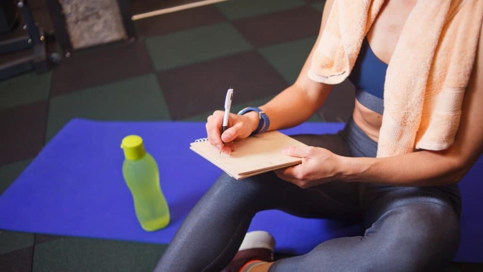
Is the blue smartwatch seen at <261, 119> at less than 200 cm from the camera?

yep

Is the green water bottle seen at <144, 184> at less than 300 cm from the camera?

yep

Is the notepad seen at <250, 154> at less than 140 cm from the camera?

yep

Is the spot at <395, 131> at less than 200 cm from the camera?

yep

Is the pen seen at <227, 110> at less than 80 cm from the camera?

nope

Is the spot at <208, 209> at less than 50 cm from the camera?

nope

